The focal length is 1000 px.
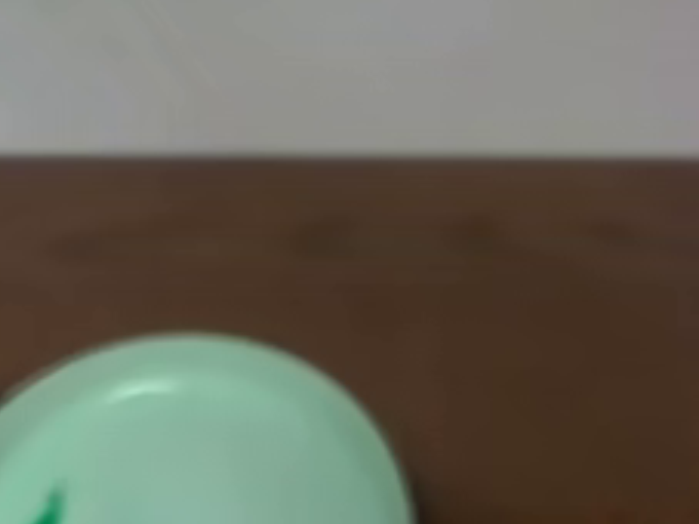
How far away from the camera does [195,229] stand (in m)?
0.568

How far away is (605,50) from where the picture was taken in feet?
1.967

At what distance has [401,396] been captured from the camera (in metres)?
0.472

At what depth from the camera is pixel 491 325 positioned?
1.684 feet

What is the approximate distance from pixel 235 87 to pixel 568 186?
19.7cm

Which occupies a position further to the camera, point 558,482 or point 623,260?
point 623,260

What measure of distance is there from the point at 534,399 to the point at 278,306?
128 millimetres

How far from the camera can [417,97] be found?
61.1 cm

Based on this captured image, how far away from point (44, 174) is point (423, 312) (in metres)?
0.256

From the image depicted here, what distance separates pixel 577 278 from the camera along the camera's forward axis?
0.546m

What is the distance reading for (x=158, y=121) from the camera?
0.614 m

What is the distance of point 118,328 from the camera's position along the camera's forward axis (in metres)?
0.498

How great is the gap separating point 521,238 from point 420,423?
0.153 metres

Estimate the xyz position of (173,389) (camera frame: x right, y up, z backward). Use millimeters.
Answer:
(-72, -53, -408)

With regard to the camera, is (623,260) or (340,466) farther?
(623,260)

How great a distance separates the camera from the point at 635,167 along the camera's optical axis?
2.083ft

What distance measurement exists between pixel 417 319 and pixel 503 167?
0.151 meters

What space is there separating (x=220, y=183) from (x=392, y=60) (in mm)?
122

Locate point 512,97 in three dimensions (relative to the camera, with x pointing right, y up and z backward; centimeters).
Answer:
(8.9, 9.4, -61.4)

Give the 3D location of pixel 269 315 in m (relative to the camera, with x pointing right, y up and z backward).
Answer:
(-0.041, -0.027, -0.511)
